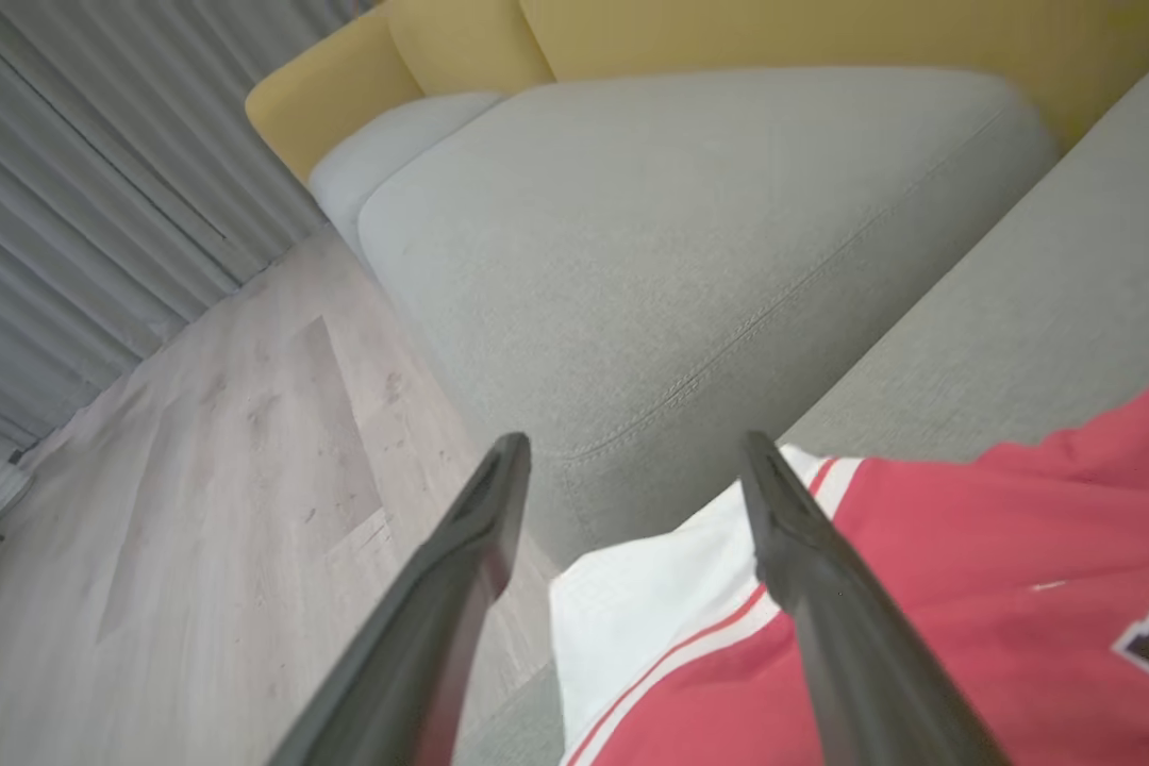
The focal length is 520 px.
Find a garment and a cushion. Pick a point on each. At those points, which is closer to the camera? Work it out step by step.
Garment: at (1092, 560), depth ≈ 14.4 cm
Cushion: at (661, 240), depth ≈ 43.3 cm
Depths: 14.4 < 43.3
Closer: garment
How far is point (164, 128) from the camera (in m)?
2.339
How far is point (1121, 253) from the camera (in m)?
0.228
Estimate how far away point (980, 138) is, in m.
0.425
